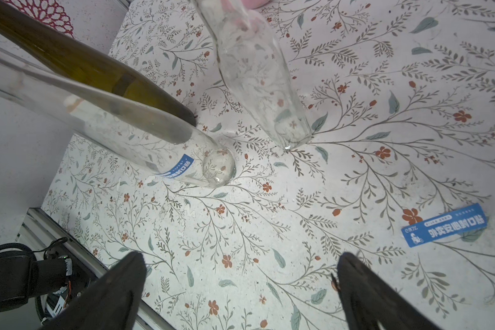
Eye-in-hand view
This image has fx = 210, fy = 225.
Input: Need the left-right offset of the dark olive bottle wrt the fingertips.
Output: 208 mm to the left.
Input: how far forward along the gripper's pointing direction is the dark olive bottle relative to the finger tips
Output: 212 mm.
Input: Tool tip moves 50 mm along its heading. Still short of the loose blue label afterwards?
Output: Yes.
